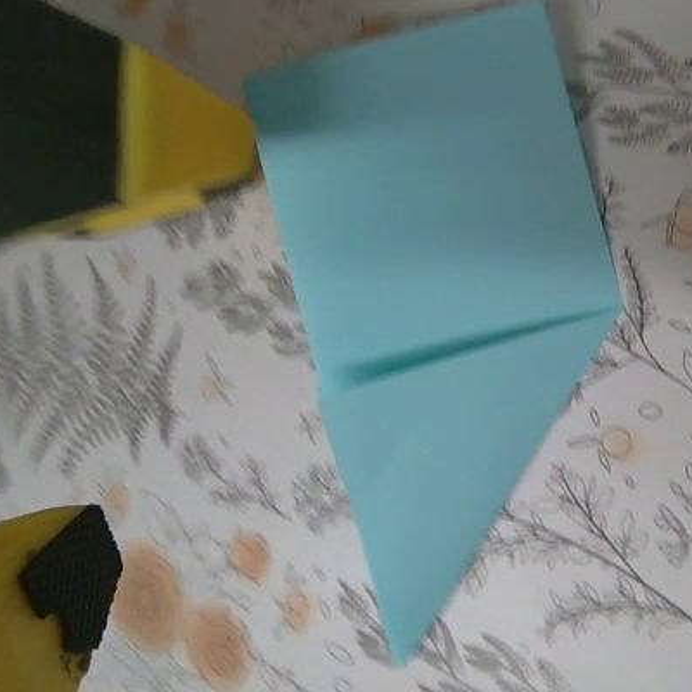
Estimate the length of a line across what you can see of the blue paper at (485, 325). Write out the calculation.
Real span ≈ 10.0 cm
Edge pixels: (317, 368), (617, 292)
Span in the image = √((617 - 317)² + (368 - 292)²) = 309 px
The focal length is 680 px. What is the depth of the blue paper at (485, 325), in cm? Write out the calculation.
Distance from the camera = focal length · real span / span in the image = 680 · 10.0 / 309 = 22.0 cm
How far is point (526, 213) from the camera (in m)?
0.216
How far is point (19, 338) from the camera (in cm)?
32.5
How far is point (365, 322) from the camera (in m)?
0.221
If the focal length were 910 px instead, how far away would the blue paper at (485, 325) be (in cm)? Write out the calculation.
Distance from the camera = focal length · real span / span in the image = 910 · 10.0 / 309 = 29.4 cm
